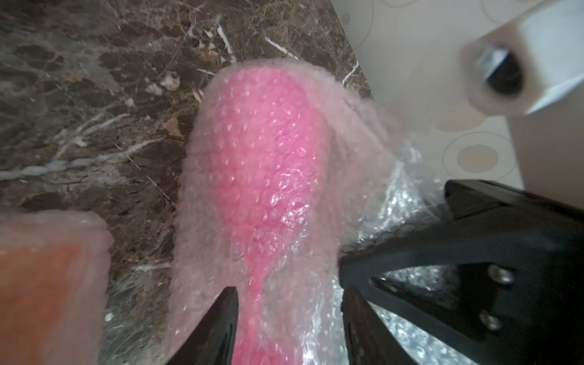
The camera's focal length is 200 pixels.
Input: How far must the end effector travel sideways and vertically to aim directly at the bubble wrap sheet @ column 274, row 171?
Output: Left by 0.01m, then up by 0.04m
Input: camera to the bubble wrap sheet @ column 274, row 171 distance pls
Output: 0.11m
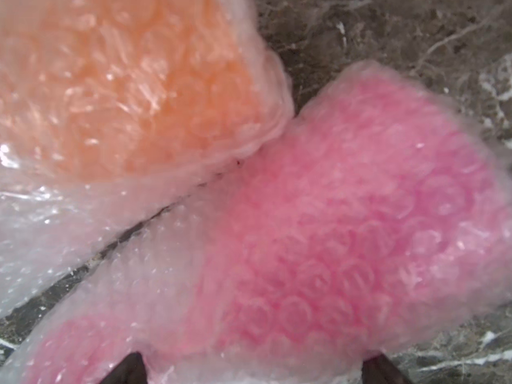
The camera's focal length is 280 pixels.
Input: How far must the end effector travel sideways and vertically to aim directly at the bubble wrap tube @ column 68, row 91?
Output: Left by 0.05m, then up by 0.08m
Input: camera to the bubble wrap tube @ column 68, row 91 distance pls
Output: 0.07m
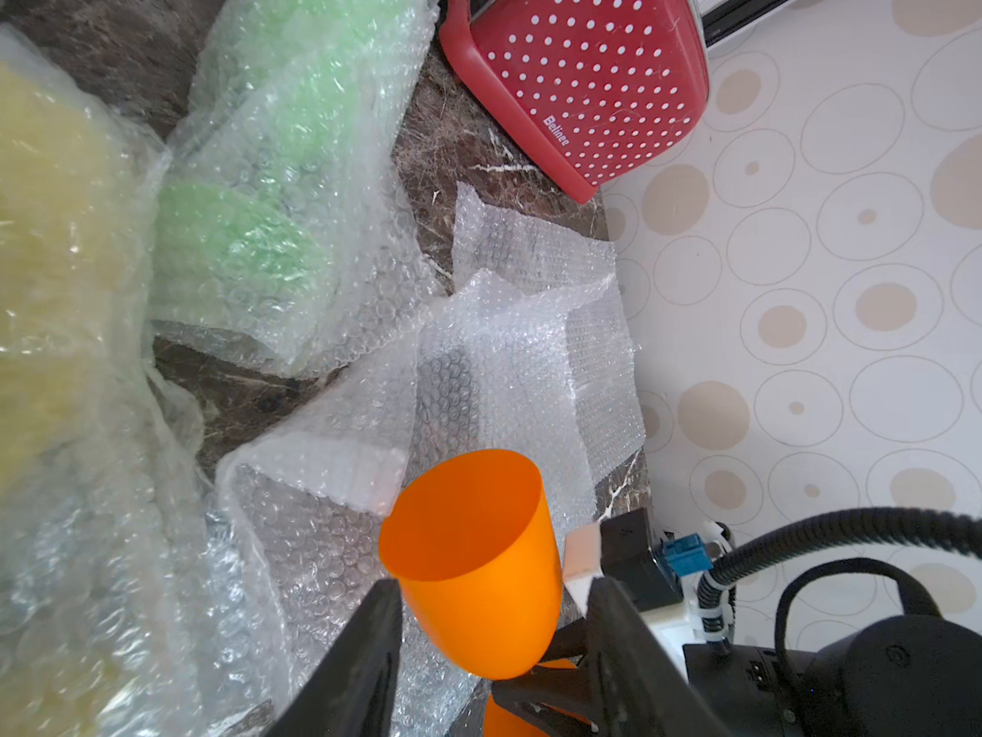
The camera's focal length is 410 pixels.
Input: How far must the end effector travel sideways and vertically to aim directly at the red dotted toaster?
Output: Right by 0.09m, then up by 0.14m
Input: camera to the bubble wrap tube @ column 295, row 277 distance pls
Output: 0.17m
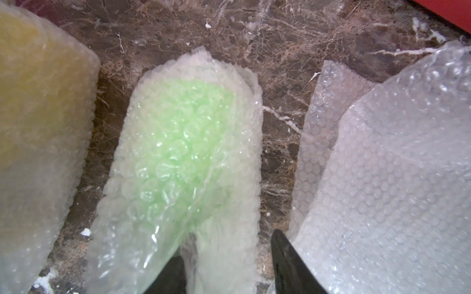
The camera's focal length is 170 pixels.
Input: How far must the end effector travel sideways and vertically to aim directly at the bubble wrap sheet @ column 49, row 67?
Output: Left by 0.14m, then up by 0.08m
Input: camera to the bubble wrap sheet @ column 49, row 67 distance pls
Output: 0.13m
